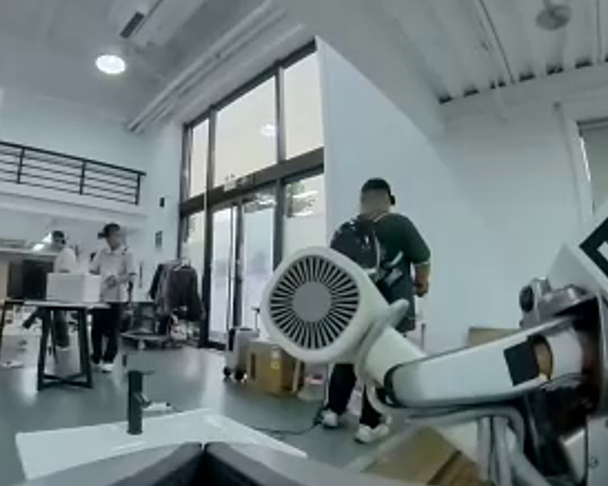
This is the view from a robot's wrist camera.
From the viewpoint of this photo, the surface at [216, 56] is 4.92 m away.
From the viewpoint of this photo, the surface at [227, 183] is 5.01 m away.
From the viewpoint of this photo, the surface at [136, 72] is 5.57 m away.
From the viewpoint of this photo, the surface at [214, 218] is 5.29 m away.
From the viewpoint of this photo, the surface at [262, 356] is 2.98 m away.
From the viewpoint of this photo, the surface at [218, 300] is 4.95 m away.
